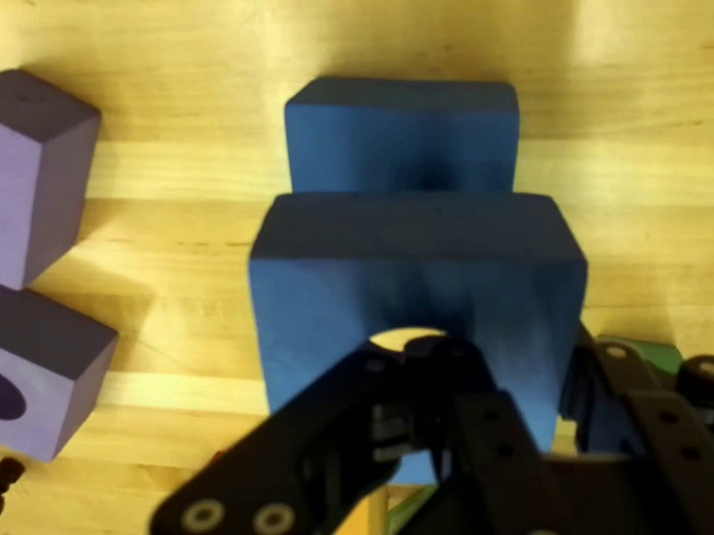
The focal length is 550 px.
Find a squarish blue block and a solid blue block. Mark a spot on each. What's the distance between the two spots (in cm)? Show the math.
Squarish blue block: at (457, 262), depth ~ 12.4 cm
Solid blue block: at (384, 134), depth ~ 17.4 cm
Offset across the image ~ 4.5 cm
Depth offset = 17.4 - 12.4 = 5.0 cm
Total distance = sqrt(offset across the image**2 + depth offset**2) = sqrt(4.5**2 + 5.0**2) = 6.7 cm
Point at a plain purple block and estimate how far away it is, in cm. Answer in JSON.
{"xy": [17, 128], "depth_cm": 18.9}
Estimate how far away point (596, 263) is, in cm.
22.7
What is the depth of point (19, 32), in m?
0.205
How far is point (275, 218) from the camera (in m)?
0.140
